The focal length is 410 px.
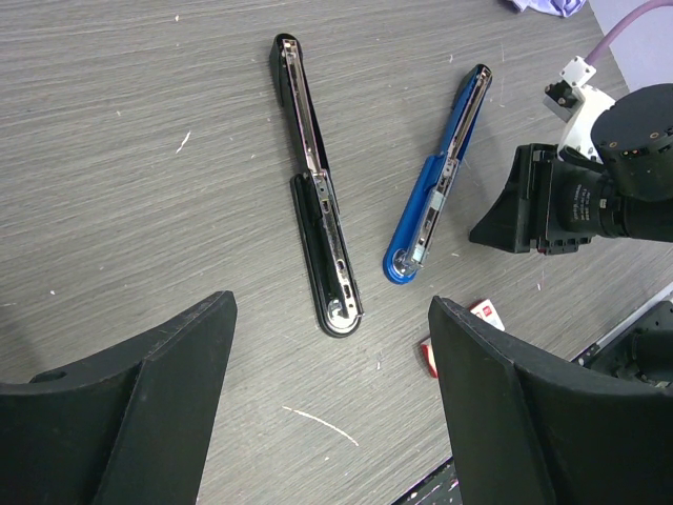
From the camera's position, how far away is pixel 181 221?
35.0 cm

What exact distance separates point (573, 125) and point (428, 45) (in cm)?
22.2

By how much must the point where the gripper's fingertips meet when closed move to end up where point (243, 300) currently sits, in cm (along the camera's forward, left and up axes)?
(20.8, 7.8, -2.3)

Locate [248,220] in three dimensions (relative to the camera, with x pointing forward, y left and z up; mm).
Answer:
(372, 79, 30)

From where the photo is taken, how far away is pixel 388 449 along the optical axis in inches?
14.99

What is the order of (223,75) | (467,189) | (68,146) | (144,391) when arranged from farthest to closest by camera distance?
(467,189)
(223,75)
(68,146)
(144,391)

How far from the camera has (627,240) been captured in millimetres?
573

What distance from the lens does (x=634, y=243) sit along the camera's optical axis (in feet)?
1.898

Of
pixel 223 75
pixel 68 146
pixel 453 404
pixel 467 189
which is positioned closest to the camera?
pixel 453 404

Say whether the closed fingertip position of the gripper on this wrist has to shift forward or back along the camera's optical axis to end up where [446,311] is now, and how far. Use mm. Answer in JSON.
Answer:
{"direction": "back", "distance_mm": 23}

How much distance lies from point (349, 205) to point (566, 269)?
0.301 meters

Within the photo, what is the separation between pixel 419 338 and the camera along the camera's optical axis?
41.6cm

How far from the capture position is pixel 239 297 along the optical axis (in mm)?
356

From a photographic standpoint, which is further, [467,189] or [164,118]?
[467,189]

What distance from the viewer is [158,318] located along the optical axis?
32.9 cm

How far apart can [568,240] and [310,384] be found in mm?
273

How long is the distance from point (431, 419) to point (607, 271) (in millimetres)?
332

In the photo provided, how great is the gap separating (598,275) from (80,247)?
1.925ft

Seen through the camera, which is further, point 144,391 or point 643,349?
point 643,349

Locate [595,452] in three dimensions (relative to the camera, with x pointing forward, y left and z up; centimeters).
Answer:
(5.7, -3.6, -2.8)

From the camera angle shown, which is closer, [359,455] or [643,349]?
[359,455]

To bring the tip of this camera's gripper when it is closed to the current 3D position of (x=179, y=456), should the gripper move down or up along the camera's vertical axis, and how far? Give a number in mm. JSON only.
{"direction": "down", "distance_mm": 31}

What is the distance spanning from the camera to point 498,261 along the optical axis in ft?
1.561

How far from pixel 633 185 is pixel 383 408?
271 millimetres

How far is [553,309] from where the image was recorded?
0.494 meters

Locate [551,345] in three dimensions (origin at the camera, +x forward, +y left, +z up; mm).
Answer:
(482, -253, -107)

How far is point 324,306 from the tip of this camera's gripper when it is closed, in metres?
0.227
